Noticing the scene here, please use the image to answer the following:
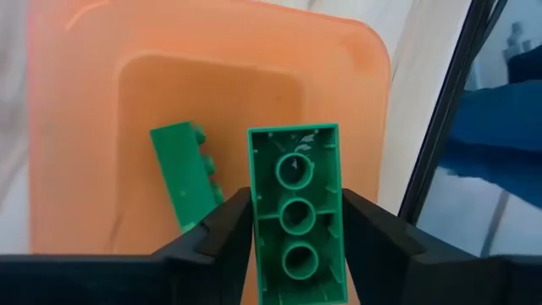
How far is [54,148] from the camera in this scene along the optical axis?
138mm

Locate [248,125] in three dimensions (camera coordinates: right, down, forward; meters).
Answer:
(-0.015, -0.018, 0.167)

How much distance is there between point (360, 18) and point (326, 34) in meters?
0.03

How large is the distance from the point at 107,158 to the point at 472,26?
0.27 meters

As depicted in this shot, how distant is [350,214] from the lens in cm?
8.8

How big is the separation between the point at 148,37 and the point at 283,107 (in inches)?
3.32

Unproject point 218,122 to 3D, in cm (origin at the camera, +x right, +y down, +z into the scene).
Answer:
(-3.2, -1.9, 16.2)

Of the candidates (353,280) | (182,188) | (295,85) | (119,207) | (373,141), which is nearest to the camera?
(353,280)

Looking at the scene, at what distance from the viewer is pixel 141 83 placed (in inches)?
5.78

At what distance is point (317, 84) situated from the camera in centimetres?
17.8

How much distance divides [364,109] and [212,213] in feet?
0.48

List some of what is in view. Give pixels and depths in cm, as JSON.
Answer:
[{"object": "orange tray", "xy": [203, 93], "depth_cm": 15.7}, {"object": "green block", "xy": [296, 169], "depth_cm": 10.2}]

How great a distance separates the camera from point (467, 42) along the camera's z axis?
21.2 centimetres

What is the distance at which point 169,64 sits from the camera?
0.492ft

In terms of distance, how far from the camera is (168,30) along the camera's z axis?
148 mm

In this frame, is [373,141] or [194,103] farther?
[373,141]

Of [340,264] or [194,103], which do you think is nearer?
[340,264]

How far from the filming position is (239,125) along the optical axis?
16.5cm
